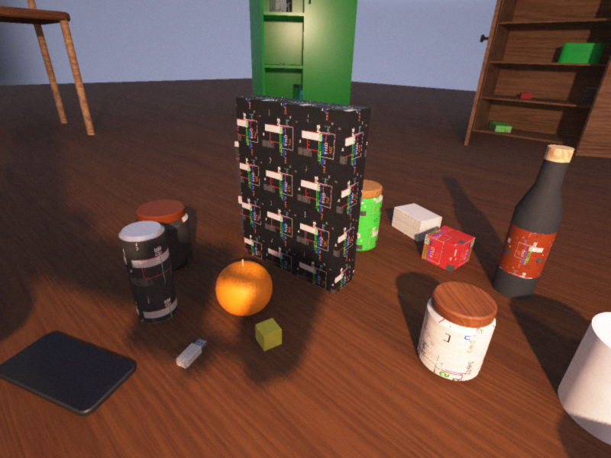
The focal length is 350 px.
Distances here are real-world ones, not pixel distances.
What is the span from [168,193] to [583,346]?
0.878 m

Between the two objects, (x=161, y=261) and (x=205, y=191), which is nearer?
(x=161, y=261)

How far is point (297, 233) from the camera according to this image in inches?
21.59

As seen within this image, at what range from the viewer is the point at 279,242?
58.1 centimetres

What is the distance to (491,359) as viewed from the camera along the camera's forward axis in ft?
1.415

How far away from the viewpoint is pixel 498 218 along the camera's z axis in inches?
32.29

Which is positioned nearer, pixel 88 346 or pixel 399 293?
pixel 88 346

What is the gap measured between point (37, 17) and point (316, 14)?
1297mm

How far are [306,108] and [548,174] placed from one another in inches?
13.39

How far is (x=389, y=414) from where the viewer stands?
361 millimetres

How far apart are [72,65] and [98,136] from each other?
280mm

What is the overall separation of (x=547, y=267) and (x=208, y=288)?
598mm

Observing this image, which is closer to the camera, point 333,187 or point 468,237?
point 333,187

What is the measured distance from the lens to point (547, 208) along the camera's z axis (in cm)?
48.0

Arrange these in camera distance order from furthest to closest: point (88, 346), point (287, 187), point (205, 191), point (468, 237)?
1. point (205, 191)
2. point (468, 237)
3. point (287, 187)
4. point (88, 346)

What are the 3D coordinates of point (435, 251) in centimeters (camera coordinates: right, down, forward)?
(23.2, 4.0, 61.9)

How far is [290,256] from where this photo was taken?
57.6 cm

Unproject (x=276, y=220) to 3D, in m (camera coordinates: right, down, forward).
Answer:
(-0.047, -0.014, 0.567)

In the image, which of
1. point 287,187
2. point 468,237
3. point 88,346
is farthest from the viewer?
point 468,237

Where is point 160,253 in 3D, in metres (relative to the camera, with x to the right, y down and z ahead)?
(-0.182, 0.031, 0.435)

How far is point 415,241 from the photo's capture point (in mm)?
706

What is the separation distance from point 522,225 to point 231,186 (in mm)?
710

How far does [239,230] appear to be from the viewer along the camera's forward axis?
0.729m
